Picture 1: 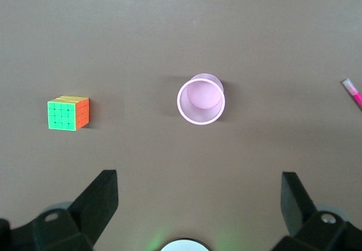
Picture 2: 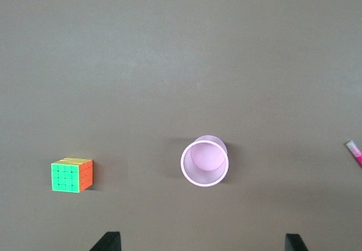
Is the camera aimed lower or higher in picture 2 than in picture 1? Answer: higher
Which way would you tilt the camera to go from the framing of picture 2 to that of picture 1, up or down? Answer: down
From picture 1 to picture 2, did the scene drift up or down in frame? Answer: down
